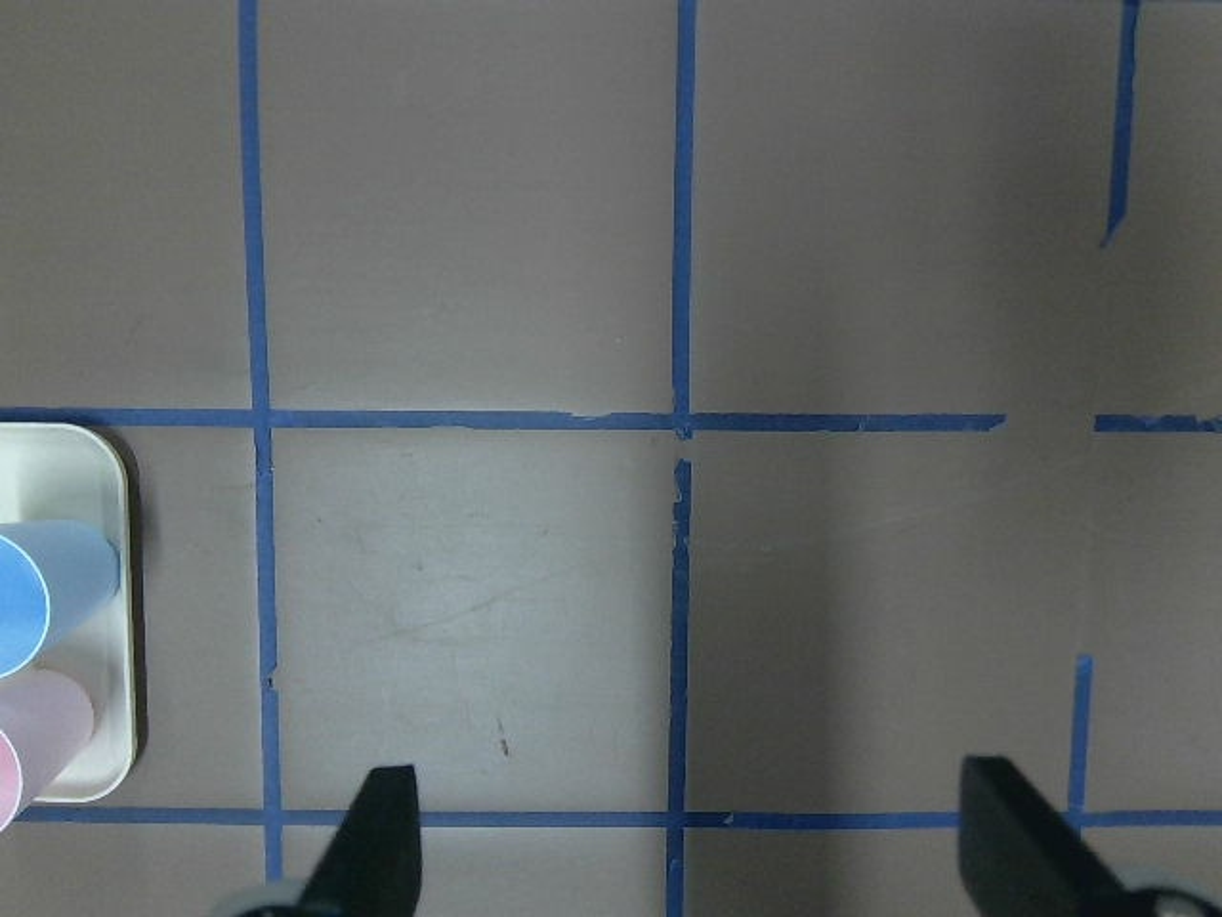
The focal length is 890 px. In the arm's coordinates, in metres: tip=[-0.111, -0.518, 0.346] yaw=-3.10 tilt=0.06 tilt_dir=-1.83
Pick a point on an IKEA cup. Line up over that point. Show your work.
IKEA cup: at (58, 562)
Going straight down, the gripper lands at: (633, 524)
Offset right in the image ≈ -0.295 m
Offset up in the image ≈ -0.005 m
Image right, in the arm's axes = (cos(yaw), sin(yaw)) = (cos(-3.10), sin(-3.10)) = (-0.999, -0.042)
Image up, in the arm's axes = (-sin(yaw), cos(yaw)) = (0.042, -0.999)
Move = offset right × image right + offset up × image up = -0.295 × (-0.999, -0.042) + (-0.005) × (0.042, -0.999) = (0.294, 0.017) m
Target = tip + move = (-0.111, -0.518) + (0.294, 0.017) = (0.183, -0.501) m
Distance to move = √(0.294² + 0.017²) = 0.294 m
Lined up before moving (within 0.02 m)? 0.294 ≥ 0.02, so no
